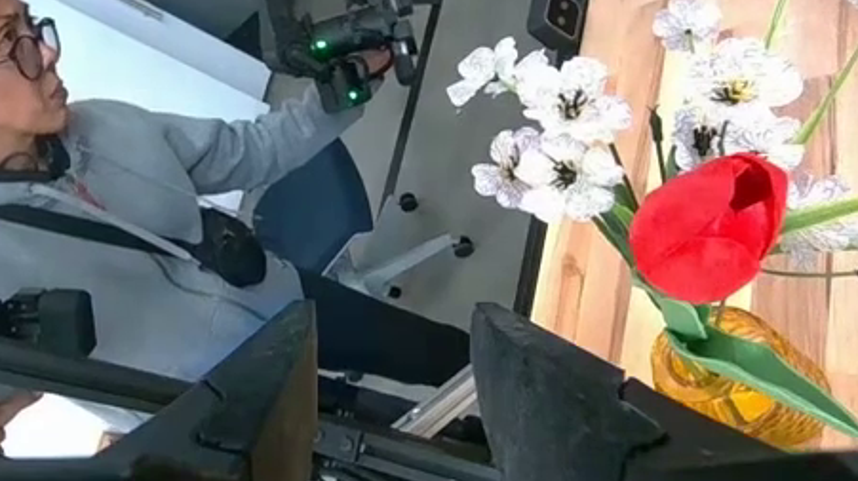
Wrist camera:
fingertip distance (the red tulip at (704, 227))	0.076 m
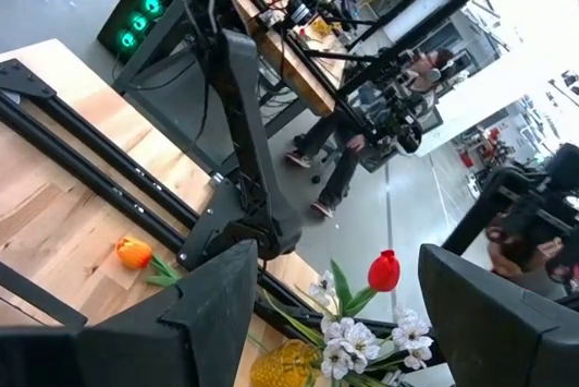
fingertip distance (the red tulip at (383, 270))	0.255 m
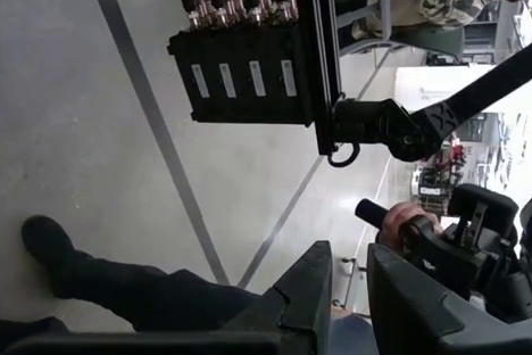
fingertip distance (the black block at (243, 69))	0.406 m
